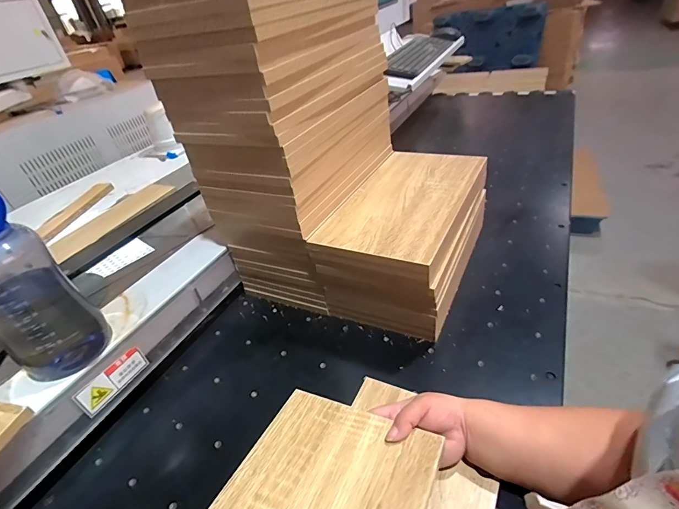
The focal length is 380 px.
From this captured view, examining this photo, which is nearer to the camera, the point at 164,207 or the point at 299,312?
the point at 299,312

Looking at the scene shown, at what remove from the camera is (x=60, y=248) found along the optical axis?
2.605 ft

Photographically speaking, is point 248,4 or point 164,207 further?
point 164,207

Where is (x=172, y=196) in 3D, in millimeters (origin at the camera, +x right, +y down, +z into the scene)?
(-403, -138, 929)

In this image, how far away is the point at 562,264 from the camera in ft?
2.23

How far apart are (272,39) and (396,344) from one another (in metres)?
0.46

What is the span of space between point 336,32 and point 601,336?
1713mm

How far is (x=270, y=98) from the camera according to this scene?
18.51 inches

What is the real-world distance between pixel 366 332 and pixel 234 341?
234 mm

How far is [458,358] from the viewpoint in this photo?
1.847 feet

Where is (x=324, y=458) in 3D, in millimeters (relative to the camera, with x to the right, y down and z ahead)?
(-15, 222, 401)

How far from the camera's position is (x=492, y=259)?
0.73 m

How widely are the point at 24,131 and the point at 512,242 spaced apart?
2.42m

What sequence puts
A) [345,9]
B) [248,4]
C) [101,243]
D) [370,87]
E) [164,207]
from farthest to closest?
1. [164,207]
2. [101,243]
3. [370,87]
4. [345,9]
5. [248,4]

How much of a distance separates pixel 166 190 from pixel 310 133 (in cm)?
54.1

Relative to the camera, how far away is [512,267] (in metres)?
0.71

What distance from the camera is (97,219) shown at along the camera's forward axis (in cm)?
88.7

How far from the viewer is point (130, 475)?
49.8 centimetres

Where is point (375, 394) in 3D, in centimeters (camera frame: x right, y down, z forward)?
(5.1, 19.7, 52.0)

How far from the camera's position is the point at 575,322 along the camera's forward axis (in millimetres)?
1681

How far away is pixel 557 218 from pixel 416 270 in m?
0.49

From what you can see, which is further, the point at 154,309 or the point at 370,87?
the point at 370,87

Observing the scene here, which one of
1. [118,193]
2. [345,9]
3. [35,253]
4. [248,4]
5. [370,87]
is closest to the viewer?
[248,4]
